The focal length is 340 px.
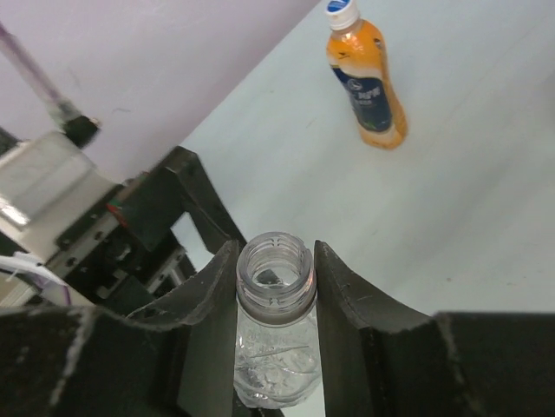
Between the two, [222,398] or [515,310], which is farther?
[515,310]

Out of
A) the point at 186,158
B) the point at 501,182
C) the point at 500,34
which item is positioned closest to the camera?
the point at 186,158

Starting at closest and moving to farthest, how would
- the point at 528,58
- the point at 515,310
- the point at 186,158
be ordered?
the point at 186,158
the point at 515,310
the point at 528,58

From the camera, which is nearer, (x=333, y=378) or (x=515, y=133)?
(x=333, y=378)

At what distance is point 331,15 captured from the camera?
33.6cm

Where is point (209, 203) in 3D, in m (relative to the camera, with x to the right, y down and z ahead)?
(-0.050, -0.005, 0.236)

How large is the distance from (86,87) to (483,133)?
67.6 cm

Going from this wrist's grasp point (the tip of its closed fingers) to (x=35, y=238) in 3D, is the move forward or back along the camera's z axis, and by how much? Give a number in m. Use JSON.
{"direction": "forward", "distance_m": 0.029}

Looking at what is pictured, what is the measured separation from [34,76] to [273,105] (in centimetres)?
42.1

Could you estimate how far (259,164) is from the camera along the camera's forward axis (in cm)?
60.6

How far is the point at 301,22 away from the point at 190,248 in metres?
0.544

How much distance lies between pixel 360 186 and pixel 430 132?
123mm

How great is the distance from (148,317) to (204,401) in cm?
2.5

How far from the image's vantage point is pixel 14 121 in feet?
1.982

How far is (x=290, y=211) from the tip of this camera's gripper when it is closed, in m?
0.380

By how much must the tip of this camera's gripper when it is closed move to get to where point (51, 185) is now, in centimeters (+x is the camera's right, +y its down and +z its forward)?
(-11.1, -2.9, 1.4)

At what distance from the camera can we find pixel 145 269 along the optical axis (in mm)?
258

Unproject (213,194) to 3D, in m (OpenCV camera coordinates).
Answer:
(-0.047, -0.012, 0.238)

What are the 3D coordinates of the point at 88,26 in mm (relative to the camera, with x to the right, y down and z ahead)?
(-336, -321, 586)

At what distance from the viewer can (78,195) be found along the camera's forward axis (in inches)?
7.33

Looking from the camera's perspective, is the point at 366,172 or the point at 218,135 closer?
the point at 366,172

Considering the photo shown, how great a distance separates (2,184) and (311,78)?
0.578 meters

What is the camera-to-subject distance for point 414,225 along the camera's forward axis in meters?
0.428

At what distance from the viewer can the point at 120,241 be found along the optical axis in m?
0.225

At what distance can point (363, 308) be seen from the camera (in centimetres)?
7.7

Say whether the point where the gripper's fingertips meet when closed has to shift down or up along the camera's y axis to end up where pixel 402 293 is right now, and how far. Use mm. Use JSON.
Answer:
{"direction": "down", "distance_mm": 80}

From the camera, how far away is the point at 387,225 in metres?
0.445
